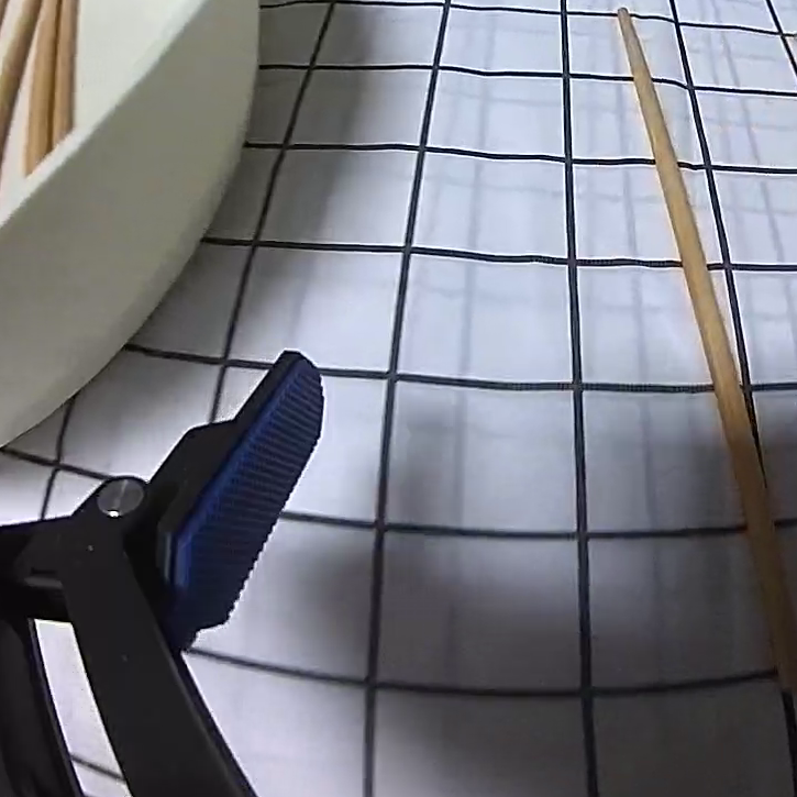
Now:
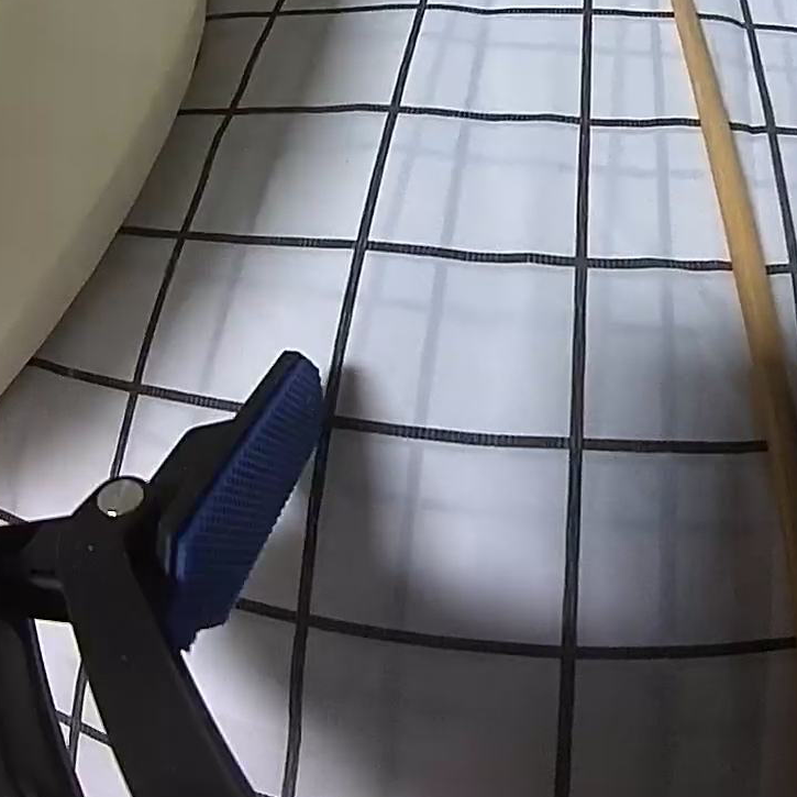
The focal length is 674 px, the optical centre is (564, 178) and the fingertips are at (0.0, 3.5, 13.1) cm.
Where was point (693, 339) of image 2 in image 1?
[656, 314]
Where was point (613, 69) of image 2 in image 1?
[588, 121]
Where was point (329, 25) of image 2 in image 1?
[359, 80]
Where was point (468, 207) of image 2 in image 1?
[486, 222]
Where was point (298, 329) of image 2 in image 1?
[366, 312]
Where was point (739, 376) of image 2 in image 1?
[689, 340]
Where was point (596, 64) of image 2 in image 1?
[574, 116]
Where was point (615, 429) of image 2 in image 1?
[605, 376]
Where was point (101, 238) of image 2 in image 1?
[193, 242]
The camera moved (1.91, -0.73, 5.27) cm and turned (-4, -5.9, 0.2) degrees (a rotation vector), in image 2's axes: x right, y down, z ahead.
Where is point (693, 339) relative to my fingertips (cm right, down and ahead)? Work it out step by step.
In image 1: (656, 314)
Lens distortion: small
Corrected for the turn = (656, 314) rotated by (4, 5.9, -0.2) degrees = (727, 267)
Parallax in y = 267 - 339 = -72 px
Pixels from centre = 267 - 178 = 89 px
Depth = (focal length * move down - pixels from centre * move ahead) / parallax = (674 * (-0.73) - 89 * 5.27) / (-72) = (-492.02 - 469.03) / (-72) = -961.05 / (-72) = 13.3 cm
Right of the camera = (x - centre x) * depth / focal length = (693 - 564) * 13.3 / 674 = 2.5 cm
Down from the camera = (y - centre y) * depth / focal length = (339 - 178) * 13.3 / 674 = 3.2 cm
Offset = (right, down, depth) - fingertips = (2.5, 3.2, 13.3) - (0.0, 3.5, 13.1) = (2.5, -0.3, 0.2) cm
Between the fingers? maybe
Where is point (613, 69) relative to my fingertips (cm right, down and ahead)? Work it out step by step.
In image 1: (588, 121)
Lens distortion: small
Corrected for the turn = (588, 121) rotated by (4, 5.9, -0.2) degrees = (658, 72)
Parallax in x = 658 - 613 = 45 px
Pixels from centre = 658 - 564 = 94 px
Depth = (focal length * move right - pixels from centre * move ahead) / parallax = (674 * 1.91 - 94 * 5.27) / 45 = (1287.34 - 495.38) / 45 = 791.96 / 45 = 17.6 cm
Right of the camera = (x - centre x) * depth / focal length = (613 - 564) * 17.6 / 674 = 1.3 cm
Down from the camera = (y - centre y) * depth / focal length = (69 - 178) * 17.6 / 674 = -2.8 cm
Offset = (right, down, depth) - fingertips = (1.3, -2.8, 17.6) - (0.0, 3.5, 13.1) = (1.3, -6.3, 4.5) cm
Between the fingers? no
